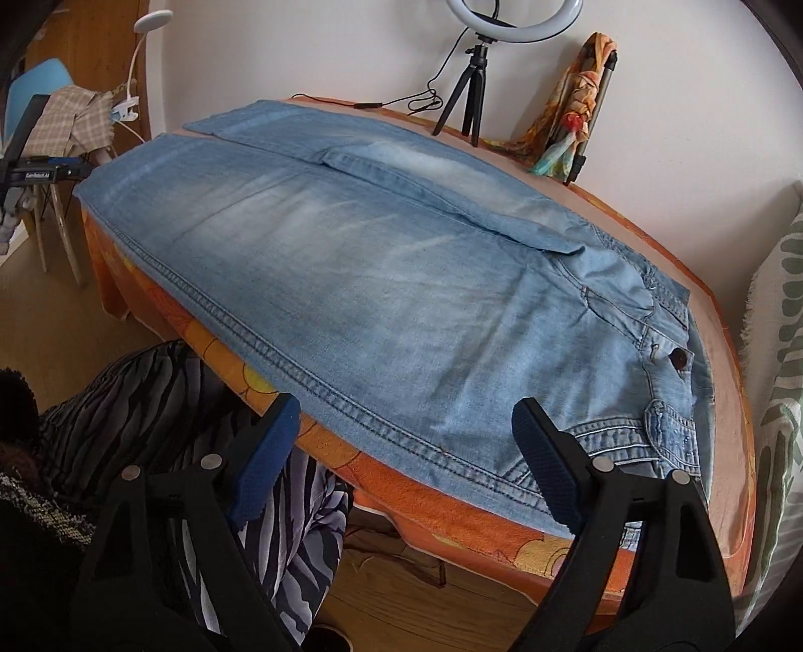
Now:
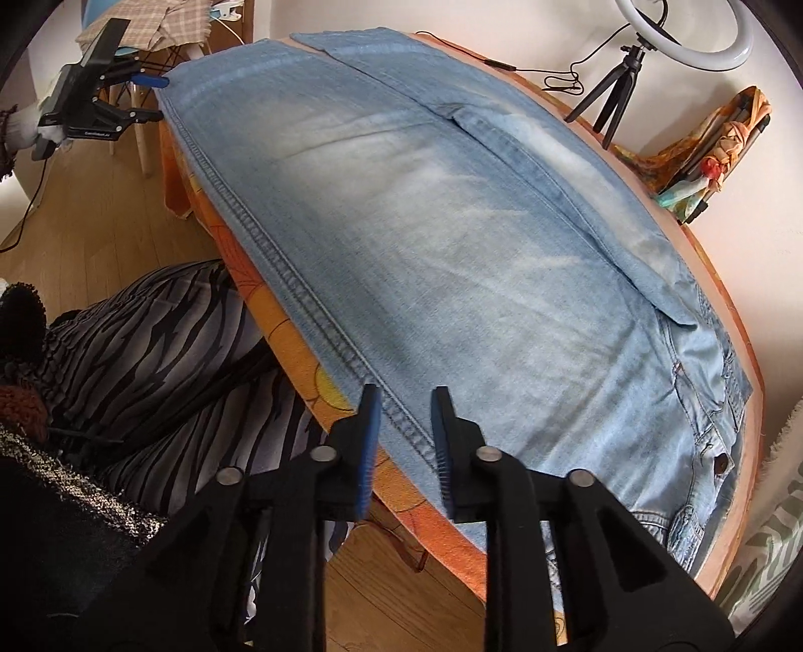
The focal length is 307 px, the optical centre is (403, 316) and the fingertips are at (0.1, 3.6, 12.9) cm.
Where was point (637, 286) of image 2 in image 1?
[515, 238]
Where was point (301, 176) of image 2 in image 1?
[209, 236]
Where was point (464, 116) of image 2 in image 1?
[331, 156]
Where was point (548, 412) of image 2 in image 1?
[452, 354]
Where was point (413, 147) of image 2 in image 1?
[294, 193]
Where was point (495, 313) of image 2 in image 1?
[379, 292]
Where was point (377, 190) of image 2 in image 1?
[268, 231]
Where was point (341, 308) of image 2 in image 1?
[252, 319]
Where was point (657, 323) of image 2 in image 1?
[547, 261]
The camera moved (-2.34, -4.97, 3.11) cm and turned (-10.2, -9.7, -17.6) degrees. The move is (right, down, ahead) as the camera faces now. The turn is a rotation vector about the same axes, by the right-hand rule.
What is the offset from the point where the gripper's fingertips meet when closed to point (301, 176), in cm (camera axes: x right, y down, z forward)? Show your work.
Match in image 1: (209, 236)
Lens distortion: too large to triangulate
Estimated depth: about 18.6 cm
Right of the camera: about -6.9 cm
Down from the camera: about -9.5 cm
From the fingertips = (right, down, depth) - fingertips = (-6.9, -9.5, 18.6) - (0.1, 3.6, 12.9) = (-7.0, -13.1, 5.7) cm
Would the fingertips close on that exact spot? no
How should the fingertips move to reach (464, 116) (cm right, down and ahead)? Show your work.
Match in image 1: (331, 156)
Lens distortion: too large to triangulate
Estimated depth: about 24.3 cm
Right of the camera: about 5.8 cm
Down from the camera: about -19.0 cm
From the fingertips = (right, down, depth) - fingertips = (5.8, -19.0, 24.3) - (0.1, 3.6, 12.9) = (5.7, -22.6, 11.4) cm
Would the fingertips close on that exact spot? no
